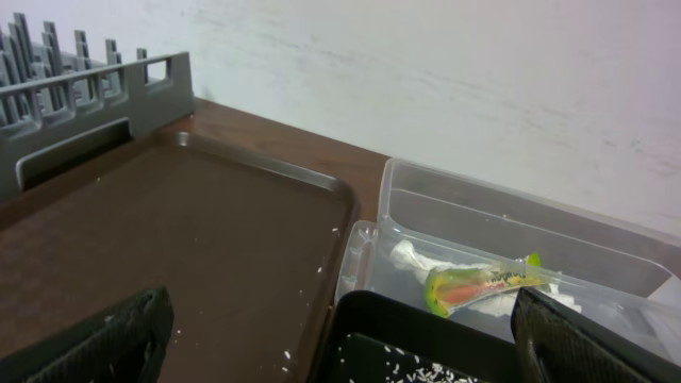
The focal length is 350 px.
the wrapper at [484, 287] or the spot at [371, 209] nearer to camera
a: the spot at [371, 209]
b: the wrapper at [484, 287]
b

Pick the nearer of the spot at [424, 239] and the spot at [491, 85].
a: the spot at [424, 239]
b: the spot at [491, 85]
a

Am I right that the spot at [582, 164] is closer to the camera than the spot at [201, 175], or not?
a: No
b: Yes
a

